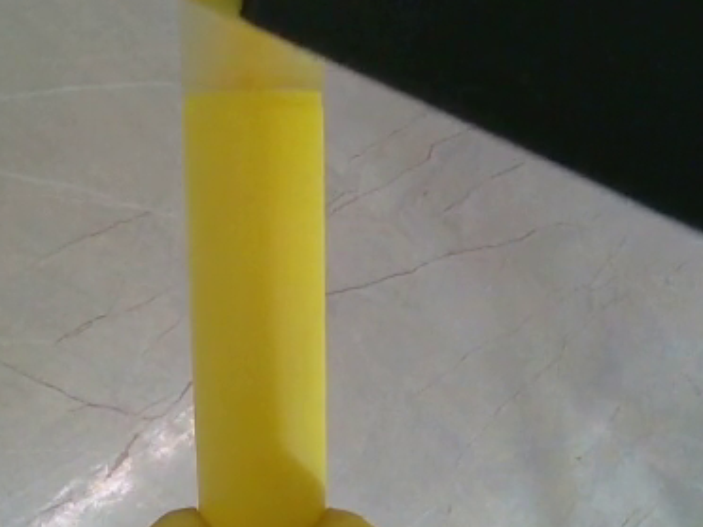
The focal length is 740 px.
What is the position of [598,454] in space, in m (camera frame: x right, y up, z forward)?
(0.082, -0.064, 0.257)

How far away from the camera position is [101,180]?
0.145m

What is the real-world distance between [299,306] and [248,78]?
0.081 ft

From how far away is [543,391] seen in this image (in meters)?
0.235

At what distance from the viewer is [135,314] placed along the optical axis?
15.4 cm

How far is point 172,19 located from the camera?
0.490ft

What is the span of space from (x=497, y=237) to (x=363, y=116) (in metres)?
0.057

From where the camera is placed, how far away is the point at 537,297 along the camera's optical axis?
22.7 centimetres

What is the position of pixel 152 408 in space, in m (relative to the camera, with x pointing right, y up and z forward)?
(-0.044, -0.032, 0.159)

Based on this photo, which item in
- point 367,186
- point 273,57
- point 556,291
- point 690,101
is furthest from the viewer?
point 556,291

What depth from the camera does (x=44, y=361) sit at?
14.4cm

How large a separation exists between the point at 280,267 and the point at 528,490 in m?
0.185

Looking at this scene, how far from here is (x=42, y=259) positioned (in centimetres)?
14.0

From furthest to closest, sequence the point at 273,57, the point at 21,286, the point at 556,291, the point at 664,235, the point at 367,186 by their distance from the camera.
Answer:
the point at 664,235 → the point at 556,291 → the point at 367,186 → the point at 21,286 → the point at 273,57

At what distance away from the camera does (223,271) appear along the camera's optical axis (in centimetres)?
7.9

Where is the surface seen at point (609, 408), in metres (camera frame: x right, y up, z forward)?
(0.085, -0.048, 0.256)

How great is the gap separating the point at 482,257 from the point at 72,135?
11.7 centimetres

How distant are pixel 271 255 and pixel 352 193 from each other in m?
0.105

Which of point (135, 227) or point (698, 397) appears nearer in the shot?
point (135, 227)

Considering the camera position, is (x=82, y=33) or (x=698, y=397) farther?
(x=698, y=397)

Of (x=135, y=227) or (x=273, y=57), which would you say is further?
(x=135, y=227)

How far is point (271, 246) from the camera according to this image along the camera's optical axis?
0.079 m

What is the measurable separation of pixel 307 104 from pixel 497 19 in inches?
1.65
